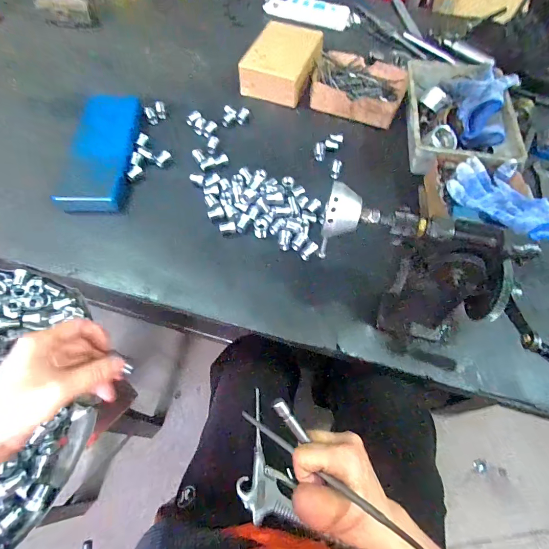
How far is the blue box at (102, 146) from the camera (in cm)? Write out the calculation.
Opposite edges: (124, 96), (84, 212)
Real size ~ 20.3 cm
Size in pixels = sqrt((124 - 84)**2 + (212 - 96)**2) = 123 px
Focal length ~ 330 px
Depth = focal length * real size / size in pixels = 330 * 20.3 / 123 = 54.5 cm
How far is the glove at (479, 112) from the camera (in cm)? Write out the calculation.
Opposite edges: (477, 73), (501, 144)
Real size ~ 13.0 cm
Size in pixels = sqrt((501 - 477)**2 + (144 - 73)**2) = 75 px
Depth = focal length * real size / size in pixels = 330 * 13.0 / 75 = 57.2 cm
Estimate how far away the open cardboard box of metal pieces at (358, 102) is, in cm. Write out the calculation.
Opposite edges: (312, 75), (402, 100)
Real size ~ 18.2 cm
Size in pixels = sqrt((402 - 312)**2 + (100 - 75)**2) = 93 px
Depth = focal length * real size / size in pixels = 330 * 18.2 / 93 = 64.6 cm
